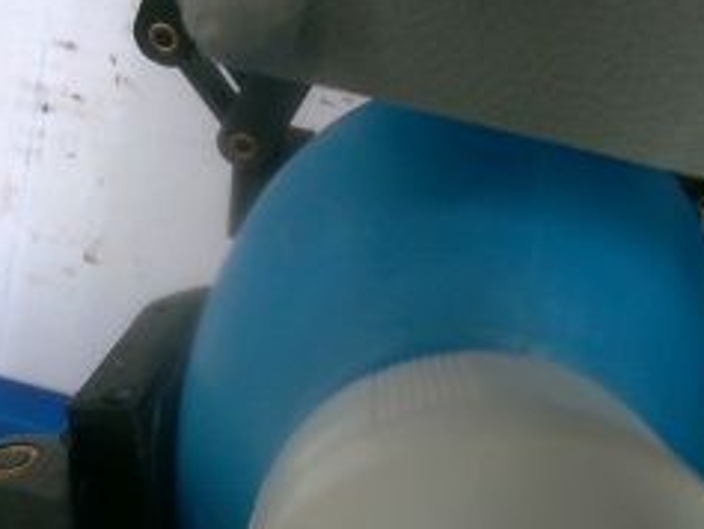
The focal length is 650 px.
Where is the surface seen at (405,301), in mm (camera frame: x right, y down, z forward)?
(6, 5, 79)

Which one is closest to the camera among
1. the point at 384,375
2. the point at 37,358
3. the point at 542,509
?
the point at 542,509

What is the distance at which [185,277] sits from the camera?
1.077ft

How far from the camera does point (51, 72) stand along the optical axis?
30.6 cm

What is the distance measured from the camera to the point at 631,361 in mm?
82

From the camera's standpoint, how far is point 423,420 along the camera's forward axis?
0.062 meters

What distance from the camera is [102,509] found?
8.7cm

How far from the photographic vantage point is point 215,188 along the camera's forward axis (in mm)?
318

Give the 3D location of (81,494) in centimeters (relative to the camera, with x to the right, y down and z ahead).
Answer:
(-3.5, 3.0, 8.1)

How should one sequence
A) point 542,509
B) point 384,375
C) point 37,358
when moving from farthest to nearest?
point 37,358, point 384,375, point 542,509

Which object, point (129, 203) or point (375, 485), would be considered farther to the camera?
point (129, 203)

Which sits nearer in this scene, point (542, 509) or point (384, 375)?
point (542, 509)

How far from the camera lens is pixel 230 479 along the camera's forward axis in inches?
3.35

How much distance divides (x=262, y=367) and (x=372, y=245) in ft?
0.071

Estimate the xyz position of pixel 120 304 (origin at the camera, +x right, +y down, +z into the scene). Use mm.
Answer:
(-122, 21, 332)

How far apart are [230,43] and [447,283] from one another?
0.038 metres

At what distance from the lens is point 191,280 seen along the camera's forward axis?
12.93 inches

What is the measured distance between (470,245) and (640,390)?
0.029 m

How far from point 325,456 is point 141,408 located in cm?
3.5

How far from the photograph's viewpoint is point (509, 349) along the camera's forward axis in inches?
3.05

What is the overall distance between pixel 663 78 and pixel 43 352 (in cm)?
34.4

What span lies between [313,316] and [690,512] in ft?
0.152

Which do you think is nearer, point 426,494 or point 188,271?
point 426,494
